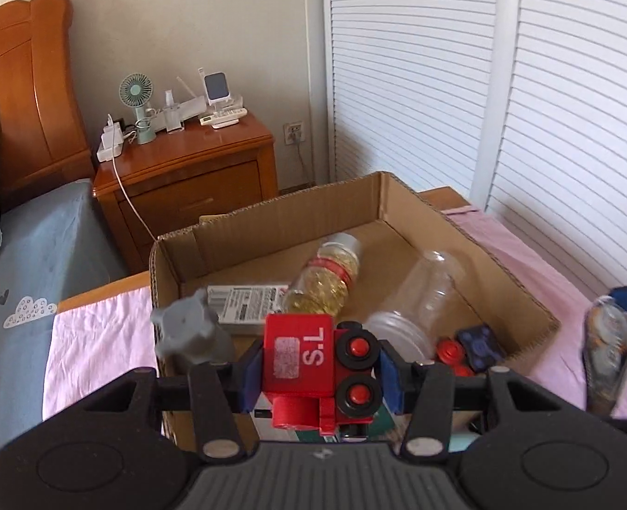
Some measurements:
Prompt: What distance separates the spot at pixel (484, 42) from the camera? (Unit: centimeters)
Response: 50.3cm.

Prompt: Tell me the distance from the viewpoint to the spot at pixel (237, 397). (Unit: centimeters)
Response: 9.6cm.

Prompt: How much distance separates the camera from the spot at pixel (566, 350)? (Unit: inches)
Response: 9.8in.

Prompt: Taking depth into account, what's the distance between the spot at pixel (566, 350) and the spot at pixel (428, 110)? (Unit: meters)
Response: 0.663m.

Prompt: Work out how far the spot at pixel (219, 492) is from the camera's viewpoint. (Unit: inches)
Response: 1.9in.

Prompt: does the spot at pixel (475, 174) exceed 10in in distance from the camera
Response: Yes.

